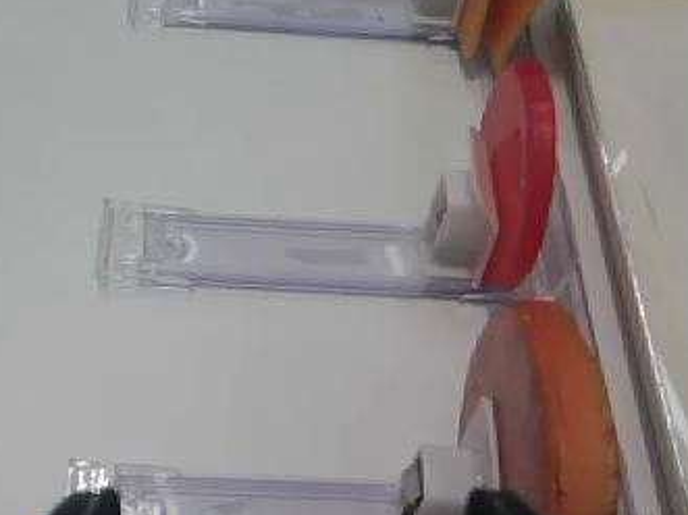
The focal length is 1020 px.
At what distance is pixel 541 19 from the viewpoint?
0.50 meters

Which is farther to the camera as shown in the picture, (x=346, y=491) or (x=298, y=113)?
(x=298, y=113)

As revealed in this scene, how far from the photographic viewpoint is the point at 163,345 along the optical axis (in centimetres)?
36.8

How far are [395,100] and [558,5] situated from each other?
0.10 meters

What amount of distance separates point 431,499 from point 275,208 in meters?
0.16

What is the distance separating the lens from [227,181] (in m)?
0.42

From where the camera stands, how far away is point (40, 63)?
1.472ft

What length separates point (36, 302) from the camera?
1.219 ft

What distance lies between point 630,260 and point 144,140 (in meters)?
0.20

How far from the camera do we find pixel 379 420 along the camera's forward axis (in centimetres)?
36.1

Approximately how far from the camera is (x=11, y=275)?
37.8 centimetres

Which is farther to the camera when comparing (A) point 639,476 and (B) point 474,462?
(A) point 639,476

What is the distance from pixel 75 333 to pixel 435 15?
0.763ft

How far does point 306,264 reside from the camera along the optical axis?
1.308 ft

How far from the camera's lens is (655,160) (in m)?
0.46

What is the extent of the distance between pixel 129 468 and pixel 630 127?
0.27m

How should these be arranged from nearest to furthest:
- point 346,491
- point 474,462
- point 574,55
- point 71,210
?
point 474,462 < point 346,491 < point 71,210 < point 574,55

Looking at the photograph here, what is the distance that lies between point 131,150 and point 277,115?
0.218 ft

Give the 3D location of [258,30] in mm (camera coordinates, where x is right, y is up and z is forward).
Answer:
(-40, 107, 481)

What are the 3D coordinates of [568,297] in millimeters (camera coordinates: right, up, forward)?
(86, -16, 399)

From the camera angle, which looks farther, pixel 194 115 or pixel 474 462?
pixel 194 115

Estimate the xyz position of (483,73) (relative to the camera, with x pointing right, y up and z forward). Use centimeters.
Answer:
(6.4, 8.5, 48.1)

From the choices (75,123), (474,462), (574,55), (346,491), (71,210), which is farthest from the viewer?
(574,55)
